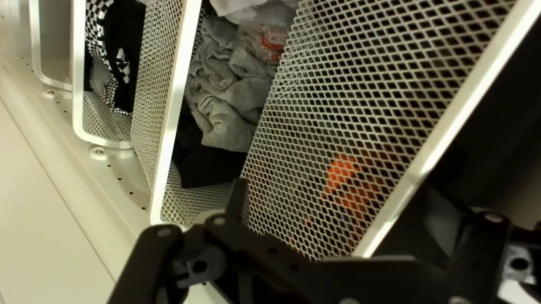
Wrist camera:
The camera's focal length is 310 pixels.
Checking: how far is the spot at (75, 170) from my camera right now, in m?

About 0.417 meters.

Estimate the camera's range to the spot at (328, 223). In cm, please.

About 19.9 centimeters.

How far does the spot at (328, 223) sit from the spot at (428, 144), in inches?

About 3.4 inches.

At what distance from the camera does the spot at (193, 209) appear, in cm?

About 36.8 centimeters.

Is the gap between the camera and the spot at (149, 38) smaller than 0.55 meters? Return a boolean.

True

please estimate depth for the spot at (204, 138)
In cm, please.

About 36.4 centimeters.

